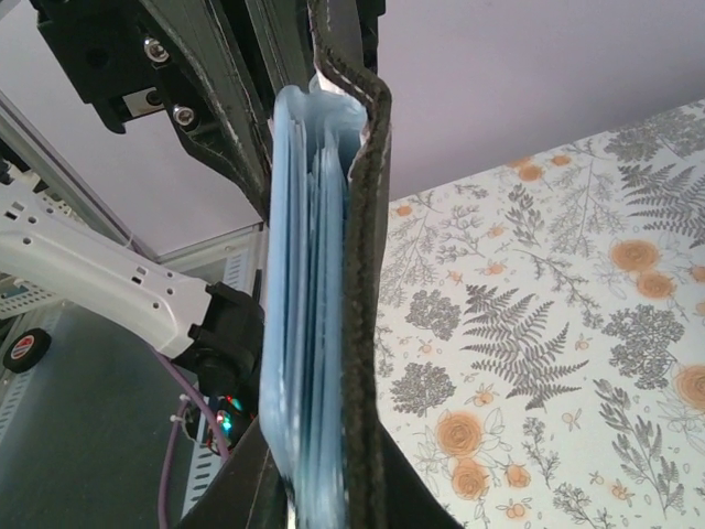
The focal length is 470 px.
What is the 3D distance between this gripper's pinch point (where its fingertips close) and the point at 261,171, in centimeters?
5.6

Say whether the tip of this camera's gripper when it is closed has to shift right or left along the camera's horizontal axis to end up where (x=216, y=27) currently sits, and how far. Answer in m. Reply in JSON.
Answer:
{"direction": "left", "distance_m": 0.022}

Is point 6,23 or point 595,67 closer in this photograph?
point 6,23

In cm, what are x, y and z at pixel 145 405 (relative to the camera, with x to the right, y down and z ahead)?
(-26.2, 17.8, 57.7)

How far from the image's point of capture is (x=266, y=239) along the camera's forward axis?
71.9 centimetres

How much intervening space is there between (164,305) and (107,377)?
13.04 inches

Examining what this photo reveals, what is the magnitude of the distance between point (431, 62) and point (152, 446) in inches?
22.30

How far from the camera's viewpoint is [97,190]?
683 mm

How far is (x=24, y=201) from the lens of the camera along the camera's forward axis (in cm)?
35.1

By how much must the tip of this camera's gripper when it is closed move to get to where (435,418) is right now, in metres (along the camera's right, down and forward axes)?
(0.083, 0.109, 0.353)

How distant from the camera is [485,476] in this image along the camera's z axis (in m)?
0.400

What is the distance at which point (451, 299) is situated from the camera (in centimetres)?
53.2

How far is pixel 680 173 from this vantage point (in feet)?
1.765

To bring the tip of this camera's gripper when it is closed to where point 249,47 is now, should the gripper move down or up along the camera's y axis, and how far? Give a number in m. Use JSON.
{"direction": "up", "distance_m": 0.083}

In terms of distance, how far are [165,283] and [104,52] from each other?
294 mm

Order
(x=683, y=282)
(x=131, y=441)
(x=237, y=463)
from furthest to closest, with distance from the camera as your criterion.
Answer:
1. (x=131, y=441)
2. (x=683, y=282)
3. (x=237, y=463)

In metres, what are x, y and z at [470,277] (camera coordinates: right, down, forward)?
(0.131, 0.014, 0.544)

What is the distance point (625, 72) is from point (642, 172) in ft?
0.477

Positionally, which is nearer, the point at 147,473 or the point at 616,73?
the point at 147,473

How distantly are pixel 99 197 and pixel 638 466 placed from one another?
72.7 centimetres

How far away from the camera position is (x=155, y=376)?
60.4 centimetres

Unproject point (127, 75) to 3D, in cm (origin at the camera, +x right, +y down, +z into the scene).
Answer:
(-6.8, -5.7, 13.6)

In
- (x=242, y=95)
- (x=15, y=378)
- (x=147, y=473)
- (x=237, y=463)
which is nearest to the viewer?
(x=237, y=463)

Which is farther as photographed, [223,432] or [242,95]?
[223,432]

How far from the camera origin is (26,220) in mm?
344

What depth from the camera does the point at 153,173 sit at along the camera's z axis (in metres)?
0.671

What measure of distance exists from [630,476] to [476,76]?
1.509 feet
